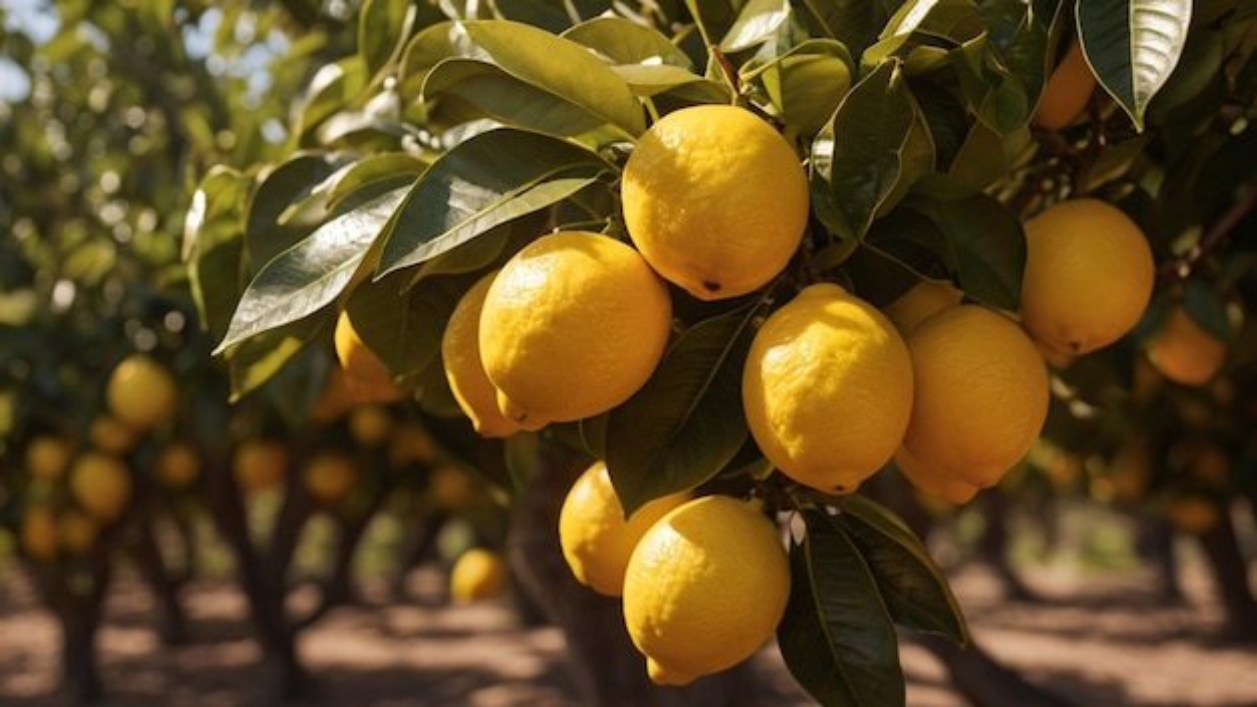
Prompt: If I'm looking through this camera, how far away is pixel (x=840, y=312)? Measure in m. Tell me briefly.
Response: Close to 0.65 m.

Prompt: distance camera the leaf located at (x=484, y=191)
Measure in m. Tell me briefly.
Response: 0.68 m or so.

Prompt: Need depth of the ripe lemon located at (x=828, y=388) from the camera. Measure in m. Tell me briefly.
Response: Roughly 0.64 m from the viewpoint.

